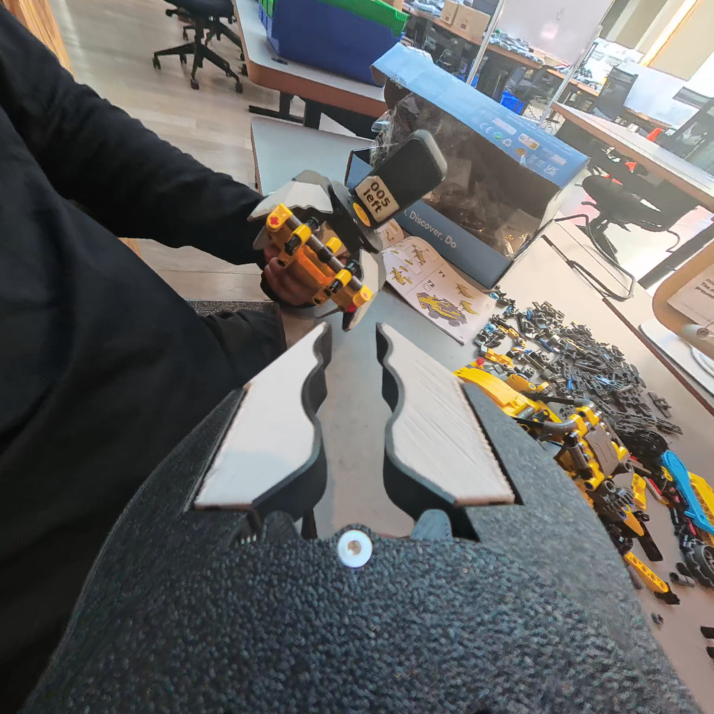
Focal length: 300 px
Tell me the distance from the viewpoint to the surface at (137, 317).
Answer:
8.3 inches
Guess how far the surface at (271, 134) is from the lens.
Answer:
23.5 inches
Please report the distance between the lens and the surface at (652, 254).
Answer:
98.1 inches
Depth of the surface at (653, 375) from the viewer?
Answer:
17.7 inches
What distance separates the surface at (283, 467) from the camera?
Answer:
2.7 inches
In this picture, how far from the camera is the surface at (627, 87)?
Answer:
128.2 inches
From where this photo was taken, how far away is the surface at (136, 104)?
Answer:
78.4 inches
